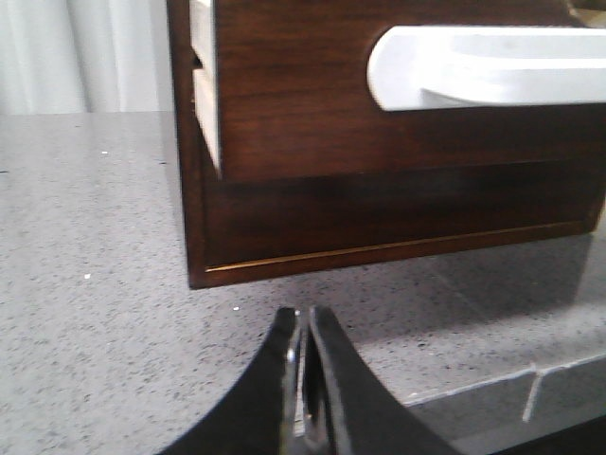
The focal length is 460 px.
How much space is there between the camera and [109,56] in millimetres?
645

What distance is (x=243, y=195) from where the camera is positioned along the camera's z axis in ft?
0.898

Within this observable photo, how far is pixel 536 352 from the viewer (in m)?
0.255

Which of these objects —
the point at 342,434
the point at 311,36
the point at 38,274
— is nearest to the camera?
the point at 342,434

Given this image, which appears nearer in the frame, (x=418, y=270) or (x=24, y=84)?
(x=418, y=270)

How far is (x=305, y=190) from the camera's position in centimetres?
28.6

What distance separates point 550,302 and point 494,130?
0.511 feet

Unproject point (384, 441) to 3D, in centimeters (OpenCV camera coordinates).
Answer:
(1.0, 3.0, 6.0)

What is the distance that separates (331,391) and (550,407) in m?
0.237

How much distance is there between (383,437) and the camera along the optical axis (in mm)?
61

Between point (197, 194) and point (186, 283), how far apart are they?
0.067 m

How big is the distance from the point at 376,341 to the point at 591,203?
254mm

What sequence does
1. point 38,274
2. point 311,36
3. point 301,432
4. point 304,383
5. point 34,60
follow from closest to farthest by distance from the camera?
1. point 304,383
2. point 311,36
3. point 301,432
4. point 38,274
5. point 34,60

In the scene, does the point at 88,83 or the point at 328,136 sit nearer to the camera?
the point at 328,136

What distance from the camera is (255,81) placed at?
0.517 feet

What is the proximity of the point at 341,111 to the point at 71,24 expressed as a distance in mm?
582

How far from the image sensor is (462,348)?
0.254 metres

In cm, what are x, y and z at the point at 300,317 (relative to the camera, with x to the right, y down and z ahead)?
(-0.2, 6.5, 27.2)

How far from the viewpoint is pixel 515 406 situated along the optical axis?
251 mm

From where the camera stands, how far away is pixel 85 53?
0.637 meters

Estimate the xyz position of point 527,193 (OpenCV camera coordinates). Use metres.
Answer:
(0.172, -0.010, 0.358)

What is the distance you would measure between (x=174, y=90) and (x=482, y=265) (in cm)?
24.1

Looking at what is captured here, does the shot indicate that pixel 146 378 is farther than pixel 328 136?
Yes
